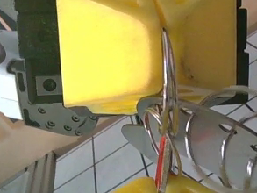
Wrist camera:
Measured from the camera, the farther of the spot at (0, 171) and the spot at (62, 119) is the spot at (0, 171).
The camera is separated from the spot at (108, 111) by 10.4 cm.
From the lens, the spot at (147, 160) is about 61.2 cm away.
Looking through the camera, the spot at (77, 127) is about 26.9 cm away.
